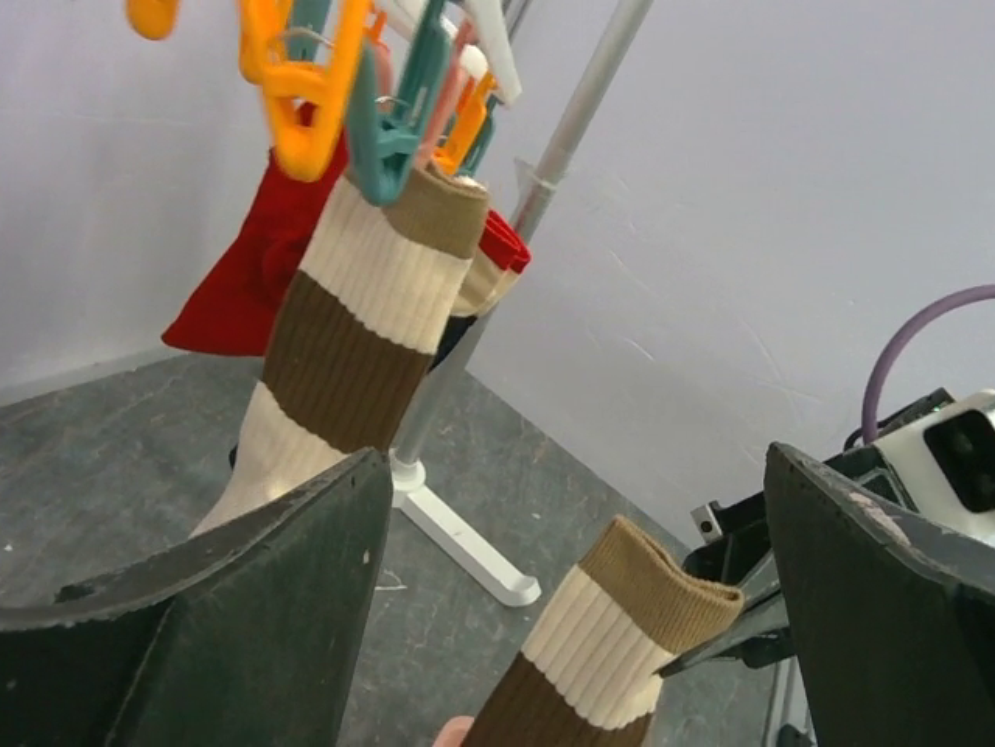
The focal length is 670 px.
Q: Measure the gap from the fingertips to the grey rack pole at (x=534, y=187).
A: 39.7 centimeters.
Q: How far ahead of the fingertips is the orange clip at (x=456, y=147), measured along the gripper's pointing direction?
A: Around 21.6 centimeters forward.
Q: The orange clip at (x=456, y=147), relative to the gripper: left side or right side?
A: Left!
